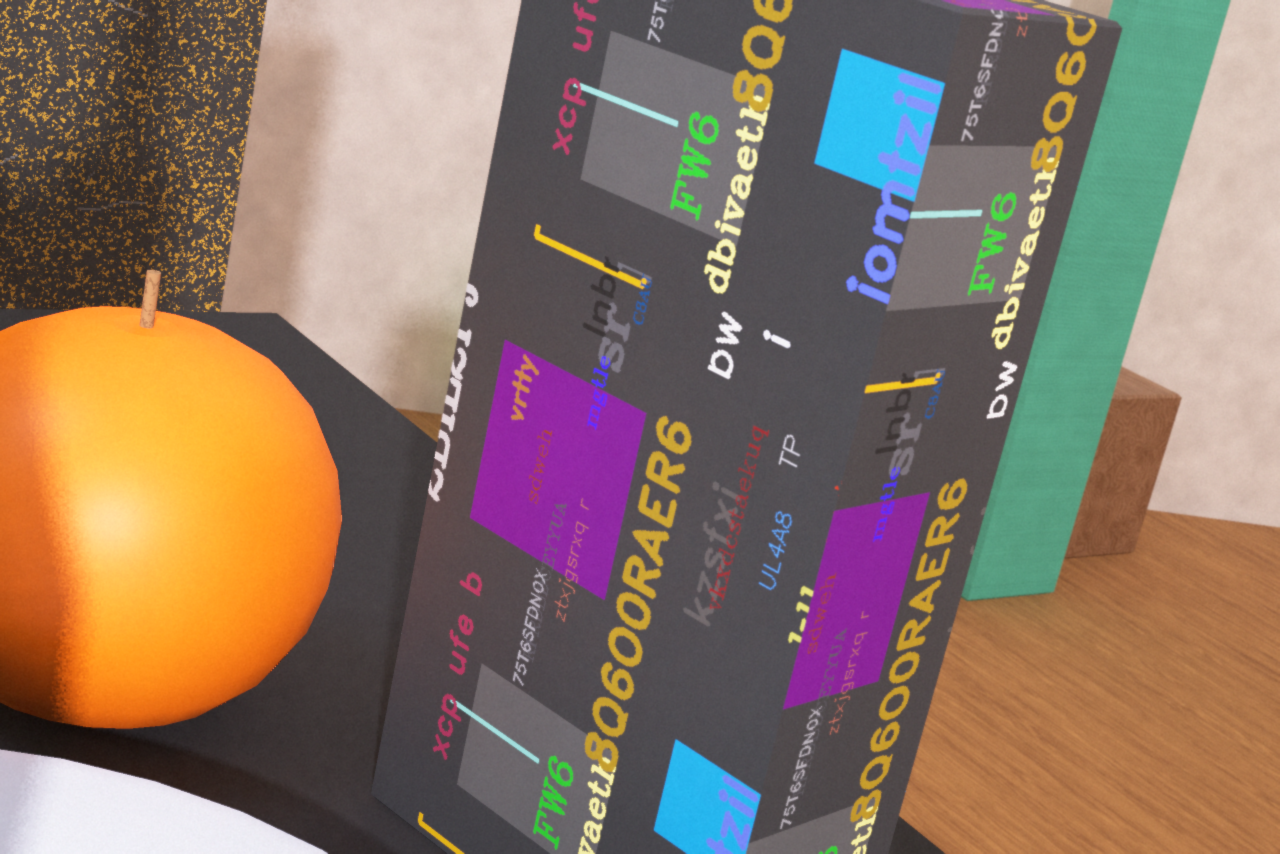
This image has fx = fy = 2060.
* **deeper object, the surface at 390,720 vs the surface at 355,465:** surface at 355,465
* **depth to the surface at 234,496 (centimetres):** 35.1
* **the surface at 1225,606 vs the surface at 158,396 depth delta (centimetres):** 239.4
* **camera-to-surface at 93,417 distance (centimetres):** 34.6
* **the surface at 1225,606 → the surface at 234,496 length (centimetres):** 255.1
* **estimated depth of the surface at 928,47 (centimetres):** 27.7
